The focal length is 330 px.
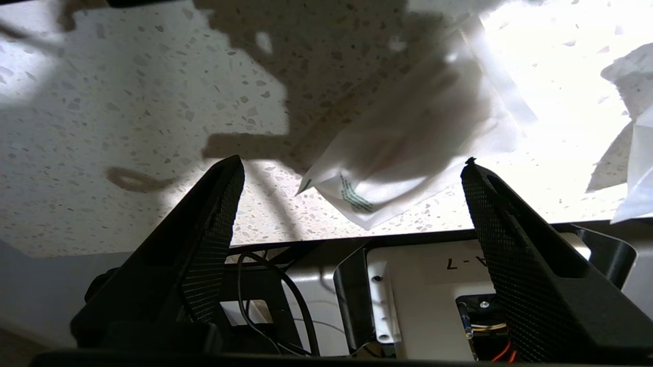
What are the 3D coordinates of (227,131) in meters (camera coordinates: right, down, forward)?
(-0.044, -0.023, 0.147)

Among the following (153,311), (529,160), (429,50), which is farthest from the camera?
(529,160)

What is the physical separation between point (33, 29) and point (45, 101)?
32 mm

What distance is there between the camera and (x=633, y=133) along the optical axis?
14.3 cm

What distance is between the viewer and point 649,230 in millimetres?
288

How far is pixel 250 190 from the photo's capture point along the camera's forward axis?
0.576 ft

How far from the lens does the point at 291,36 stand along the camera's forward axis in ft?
0.38

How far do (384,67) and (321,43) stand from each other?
2.5 centimetres

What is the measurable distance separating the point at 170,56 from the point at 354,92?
0.07 metres

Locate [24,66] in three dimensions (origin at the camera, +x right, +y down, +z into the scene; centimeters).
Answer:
(-11.6, -4.5, 12.7)

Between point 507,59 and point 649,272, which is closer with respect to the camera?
point 507,59

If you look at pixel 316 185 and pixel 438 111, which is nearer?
pixel 438 111

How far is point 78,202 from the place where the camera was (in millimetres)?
185

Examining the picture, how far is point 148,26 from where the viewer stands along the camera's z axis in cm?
11.5

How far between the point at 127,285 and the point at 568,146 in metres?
0.18

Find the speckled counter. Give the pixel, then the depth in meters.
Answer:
(153, 101), 0.137 meters

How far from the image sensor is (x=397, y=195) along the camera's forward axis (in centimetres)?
17.2

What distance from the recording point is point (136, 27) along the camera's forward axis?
0.378 feet
